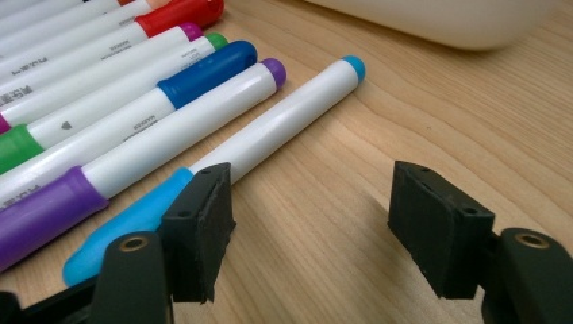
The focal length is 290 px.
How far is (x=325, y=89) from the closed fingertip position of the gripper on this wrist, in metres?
0.038

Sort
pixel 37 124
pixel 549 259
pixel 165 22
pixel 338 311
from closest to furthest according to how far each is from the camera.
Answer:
1. pixel 549 259
2. pixel 338 311
3. pixel 37 124
4. pixel 165 22

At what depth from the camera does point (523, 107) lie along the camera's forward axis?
13.3 centimetres

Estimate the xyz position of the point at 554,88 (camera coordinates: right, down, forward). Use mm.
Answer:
(128, -35, 139)

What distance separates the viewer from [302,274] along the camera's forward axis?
0.318 ft

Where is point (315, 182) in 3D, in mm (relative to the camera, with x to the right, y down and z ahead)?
(11, 8, 114)

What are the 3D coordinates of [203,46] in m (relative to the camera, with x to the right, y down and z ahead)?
(-0.038, -0.054, 0.136)

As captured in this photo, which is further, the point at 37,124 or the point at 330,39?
the point at 330,39

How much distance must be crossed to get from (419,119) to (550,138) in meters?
0.054

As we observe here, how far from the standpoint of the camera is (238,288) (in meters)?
0.095

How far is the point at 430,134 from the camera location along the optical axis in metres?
0.126

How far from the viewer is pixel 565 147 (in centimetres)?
12.1

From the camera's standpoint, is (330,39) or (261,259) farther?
(330,39)

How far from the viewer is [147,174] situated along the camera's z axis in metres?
0.116

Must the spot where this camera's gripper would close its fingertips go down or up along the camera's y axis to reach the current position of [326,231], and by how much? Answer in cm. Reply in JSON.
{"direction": "down", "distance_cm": 1.8}

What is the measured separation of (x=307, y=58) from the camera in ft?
0.496

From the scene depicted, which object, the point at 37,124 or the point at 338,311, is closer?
the point at 338,311

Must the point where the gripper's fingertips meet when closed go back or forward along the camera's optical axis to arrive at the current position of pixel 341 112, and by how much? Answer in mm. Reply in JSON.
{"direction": "forward", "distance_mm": 20}

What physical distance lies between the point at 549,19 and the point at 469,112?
0.310 ft

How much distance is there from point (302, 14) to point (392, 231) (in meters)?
0.134

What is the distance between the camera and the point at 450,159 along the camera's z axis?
0.119m

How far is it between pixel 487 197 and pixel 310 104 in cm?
7.6

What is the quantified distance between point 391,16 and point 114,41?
13.7cm

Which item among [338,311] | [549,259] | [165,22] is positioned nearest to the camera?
[549,259]

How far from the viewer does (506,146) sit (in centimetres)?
12.2

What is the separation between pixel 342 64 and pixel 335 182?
0.173ft

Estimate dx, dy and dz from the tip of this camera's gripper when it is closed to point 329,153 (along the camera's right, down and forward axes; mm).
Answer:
(9, -10, 9)
